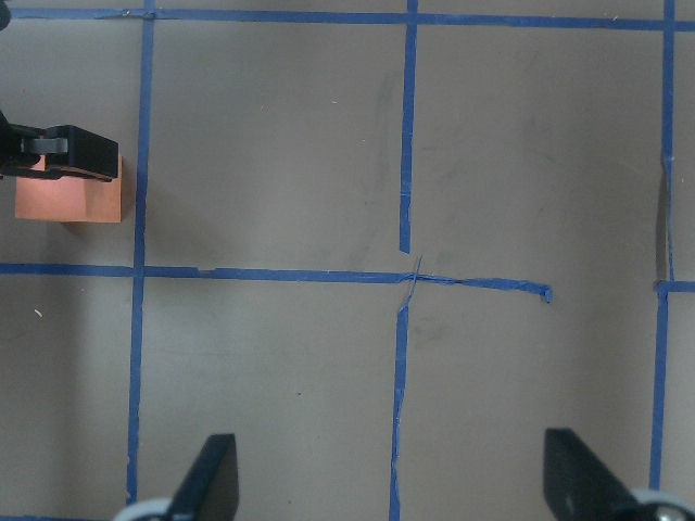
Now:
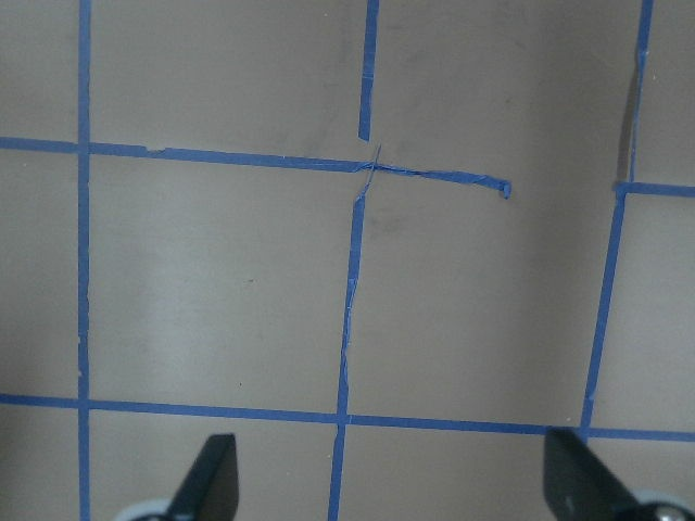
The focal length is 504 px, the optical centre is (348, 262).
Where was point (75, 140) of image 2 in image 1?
[131, 265]
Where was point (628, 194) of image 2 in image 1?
[670, 293]
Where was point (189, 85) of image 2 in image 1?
[238, 209]
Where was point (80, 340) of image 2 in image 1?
[129, 460]
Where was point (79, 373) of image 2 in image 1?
[128, 495]
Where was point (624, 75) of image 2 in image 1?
[653, 180]
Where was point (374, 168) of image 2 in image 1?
[415, 279]
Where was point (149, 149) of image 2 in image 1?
[200, 270]
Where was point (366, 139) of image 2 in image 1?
[407, 252]
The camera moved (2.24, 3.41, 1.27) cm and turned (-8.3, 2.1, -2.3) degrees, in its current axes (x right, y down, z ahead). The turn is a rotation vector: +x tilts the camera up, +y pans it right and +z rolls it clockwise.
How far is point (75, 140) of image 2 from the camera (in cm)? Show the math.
In image 1: (131, 265)
Lens distortion: small
Without the rotation = (131, 265) rotated by (8.3, -2.1, 2.3) degrees = (108, 182)
Parallax in y = 182 - 140 = 42 px
Pixels from centre = 182 - 262 = -80 px
Depth = (focal length * move down - pixels from centre * move ahead) / parallax = (504 * 3.41 - (-80) * 1.27) / 42 = (1718.64 - (-101.6)) / 42 = 1820.24 / 42 = 43.3 cm
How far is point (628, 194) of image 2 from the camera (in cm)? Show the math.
In image 1: (670, 293)
Lens distortion: small
Without the rotation = (670, 293) rotated by (8.3, -2.1, 2.3) degrees = (644, 232)
Parallax in y = 232 - 194 = 38 px
Pixels from centre = 232 - 262 = -30 px
Depth = (focal length * move down - pixels from centre * move ahead) / parallax = (504 * 3.41 - (-30) * 1.27) / 38 = (1718.64 - (-38.1)) / 38 = 1756.74 / 38 = 46.2 cm
